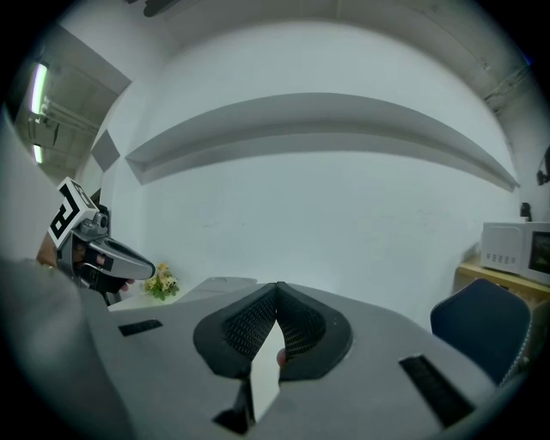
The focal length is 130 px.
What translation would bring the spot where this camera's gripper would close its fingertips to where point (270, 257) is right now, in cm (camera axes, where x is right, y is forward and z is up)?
(-1.3, 38.3, -9.4)

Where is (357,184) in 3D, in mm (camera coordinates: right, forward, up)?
(325, 452, 139)

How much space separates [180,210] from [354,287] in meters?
0.859

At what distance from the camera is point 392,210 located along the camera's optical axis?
42.8 centimetres

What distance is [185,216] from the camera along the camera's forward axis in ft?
1.807

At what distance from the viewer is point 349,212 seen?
0.455m

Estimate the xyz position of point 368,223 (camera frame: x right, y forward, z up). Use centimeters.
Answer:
(36.1, 44.3, -1.4)

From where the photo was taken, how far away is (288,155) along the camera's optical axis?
0.493m

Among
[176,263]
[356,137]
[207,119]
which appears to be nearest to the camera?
[207,119]

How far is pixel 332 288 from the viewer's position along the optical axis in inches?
17.82

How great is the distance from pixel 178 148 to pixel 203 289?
0.720 m

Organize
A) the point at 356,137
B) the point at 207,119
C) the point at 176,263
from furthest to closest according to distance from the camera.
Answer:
the point at 176,263 > the point at 356,137 > the point at 207,119

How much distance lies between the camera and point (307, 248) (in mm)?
472

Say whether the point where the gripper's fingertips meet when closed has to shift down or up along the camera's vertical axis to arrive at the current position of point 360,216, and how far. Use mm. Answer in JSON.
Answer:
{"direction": "up", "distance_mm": 66}

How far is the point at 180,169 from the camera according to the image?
56.6cm

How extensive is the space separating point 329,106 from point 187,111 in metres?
0.580

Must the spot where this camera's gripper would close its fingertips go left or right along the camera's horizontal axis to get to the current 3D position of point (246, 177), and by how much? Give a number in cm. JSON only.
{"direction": "left", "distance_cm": 11.4}

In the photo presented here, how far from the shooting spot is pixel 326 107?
0.393 meters

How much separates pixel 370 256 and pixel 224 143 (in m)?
0.797

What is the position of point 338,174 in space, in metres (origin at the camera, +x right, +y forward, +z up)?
(0.245, 0.464, 0.175)

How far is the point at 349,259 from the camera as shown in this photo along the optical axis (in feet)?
1.472

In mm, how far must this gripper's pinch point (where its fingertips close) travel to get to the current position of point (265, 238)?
390

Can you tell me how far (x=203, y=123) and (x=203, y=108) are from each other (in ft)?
0.213

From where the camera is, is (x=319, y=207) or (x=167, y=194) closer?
(x=319, y=207)

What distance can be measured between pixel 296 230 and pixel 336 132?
45.6 centimetres

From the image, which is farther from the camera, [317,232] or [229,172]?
[229,172]

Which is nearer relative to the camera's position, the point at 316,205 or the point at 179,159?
the point at 316,205
